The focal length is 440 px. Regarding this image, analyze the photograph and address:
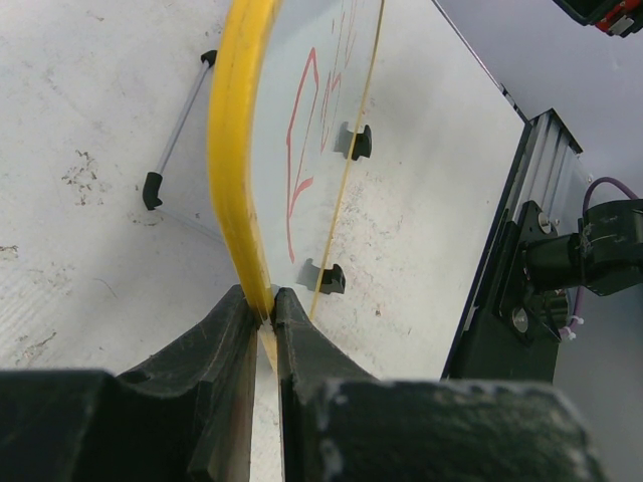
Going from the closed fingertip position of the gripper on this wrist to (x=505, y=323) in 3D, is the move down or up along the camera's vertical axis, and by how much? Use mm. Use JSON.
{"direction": "down", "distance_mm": 74}

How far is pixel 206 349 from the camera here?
86 millimetres

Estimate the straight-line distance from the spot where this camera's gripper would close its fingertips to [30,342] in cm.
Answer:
17.0

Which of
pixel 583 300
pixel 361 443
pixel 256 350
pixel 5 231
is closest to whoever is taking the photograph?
pixel 361 443

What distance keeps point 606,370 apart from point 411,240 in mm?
397

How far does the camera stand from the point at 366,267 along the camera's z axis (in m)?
0.41

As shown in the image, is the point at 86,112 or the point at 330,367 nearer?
the point at 330,367

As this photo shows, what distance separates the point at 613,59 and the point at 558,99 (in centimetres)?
8.3

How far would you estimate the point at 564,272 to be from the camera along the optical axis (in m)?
0.51

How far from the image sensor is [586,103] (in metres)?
0.69

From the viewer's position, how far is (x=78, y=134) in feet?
0.89

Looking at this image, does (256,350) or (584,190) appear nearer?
(256,350)

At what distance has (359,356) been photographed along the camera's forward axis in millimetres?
375

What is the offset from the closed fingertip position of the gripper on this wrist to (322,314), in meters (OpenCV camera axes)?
(0.019, 0.042, 0.213)

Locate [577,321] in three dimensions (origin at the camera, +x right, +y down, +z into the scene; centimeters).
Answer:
(33.8, 10.8, 60.9)

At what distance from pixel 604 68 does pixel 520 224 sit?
10.71 inches

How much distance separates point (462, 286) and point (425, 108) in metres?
0.21

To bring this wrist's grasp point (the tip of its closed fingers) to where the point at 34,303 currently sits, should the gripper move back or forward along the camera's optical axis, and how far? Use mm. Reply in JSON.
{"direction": "forward", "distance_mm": 86}

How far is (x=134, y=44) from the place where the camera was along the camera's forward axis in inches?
12.26

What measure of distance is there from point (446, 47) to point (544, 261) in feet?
0.99

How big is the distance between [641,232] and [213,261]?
1.336 feet

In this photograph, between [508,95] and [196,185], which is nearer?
[196,185]

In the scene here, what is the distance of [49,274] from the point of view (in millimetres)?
243

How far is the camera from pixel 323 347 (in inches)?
3.53

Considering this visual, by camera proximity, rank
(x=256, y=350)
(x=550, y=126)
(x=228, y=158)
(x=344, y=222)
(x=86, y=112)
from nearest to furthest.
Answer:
(x=228, y=158)
(x=256, y=350)
(x=86, y=112)
(x=344, y=222)
(x=550, y=126)

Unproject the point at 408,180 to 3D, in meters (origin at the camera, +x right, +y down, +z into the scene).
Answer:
(0.091, -0.064, 0.473)

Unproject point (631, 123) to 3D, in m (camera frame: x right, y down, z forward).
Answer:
(0.453, -0.174, 0.683)
